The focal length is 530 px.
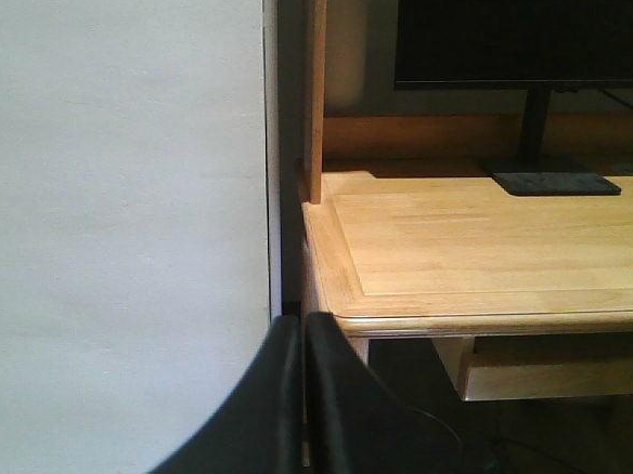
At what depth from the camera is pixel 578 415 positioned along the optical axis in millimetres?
1457

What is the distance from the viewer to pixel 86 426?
0.920 m

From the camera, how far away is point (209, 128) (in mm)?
723

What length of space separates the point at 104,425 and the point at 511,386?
68.1cm

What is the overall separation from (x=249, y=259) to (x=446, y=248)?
0.993 ft

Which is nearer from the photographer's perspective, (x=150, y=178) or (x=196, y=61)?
(x=196, y=61)

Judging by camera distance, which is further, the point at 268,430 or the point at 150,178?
the point at 150,178

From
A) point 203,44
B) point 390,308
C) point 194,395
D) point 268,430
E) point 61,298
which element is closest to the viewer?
point 268,430

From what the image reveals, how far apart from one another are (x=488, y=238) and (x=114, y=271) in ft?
1.757

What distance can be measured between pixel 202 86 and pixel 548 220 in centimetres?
49.8

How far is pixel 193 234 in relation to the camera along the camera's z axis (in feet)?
2.589

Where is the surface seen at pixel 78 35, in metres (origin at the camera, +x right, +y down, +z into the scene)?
(-0.297, -0.253, 0.656)

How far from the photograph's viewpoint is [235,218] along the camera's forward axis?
0.784 m

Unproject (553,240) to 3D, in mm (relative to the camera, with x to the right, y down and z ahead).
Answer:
(294, 4, 683)

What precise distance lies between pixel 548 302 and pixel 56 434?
81.5cm

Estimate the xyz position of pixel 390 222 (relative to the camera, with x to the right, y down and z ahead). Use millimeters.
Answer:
(100, -20, 728)

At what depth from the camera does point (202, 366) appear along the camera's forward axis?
891mm

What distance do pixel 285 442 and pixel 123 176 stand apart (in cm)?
73.0

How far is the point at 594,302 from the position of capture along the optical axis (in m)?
0.558

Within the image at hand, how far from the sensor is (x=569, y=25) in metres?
0.798

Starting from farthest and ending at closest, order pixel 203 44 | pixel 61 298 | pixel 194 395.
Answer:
pixel 194 395 → pixel 61 298 → pixel 203 44

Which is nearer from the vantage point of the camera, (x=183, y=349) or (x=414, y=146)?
(x=183, y=349)

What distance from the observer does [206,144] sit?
73.2 cm
